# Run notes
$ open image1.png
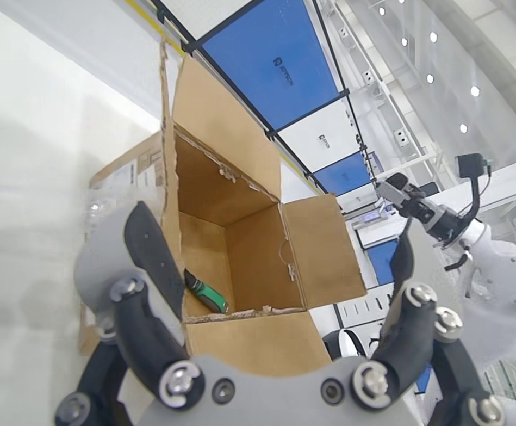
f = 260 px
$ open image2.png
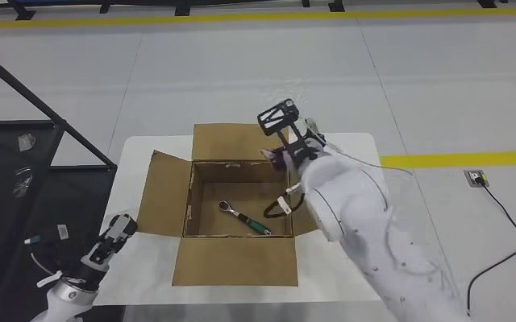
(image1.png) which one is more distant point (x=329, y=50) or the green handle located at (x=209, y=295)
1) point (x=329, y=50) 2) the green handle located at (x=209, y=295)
1) point (x=329, y=50)

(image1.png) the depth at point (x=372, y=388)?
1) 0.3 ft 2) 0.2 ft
2) 0.2 ft

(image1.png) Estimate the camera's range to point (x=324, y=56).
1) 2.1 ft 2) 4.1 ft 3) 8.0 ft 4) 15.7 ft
3) 8.0 ft

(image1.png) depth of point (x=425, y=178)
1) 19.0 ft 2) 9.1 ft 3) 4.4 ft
1) 19.0 ft

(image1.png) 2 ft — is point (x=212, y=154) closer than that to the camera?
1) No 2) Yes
2) Yes

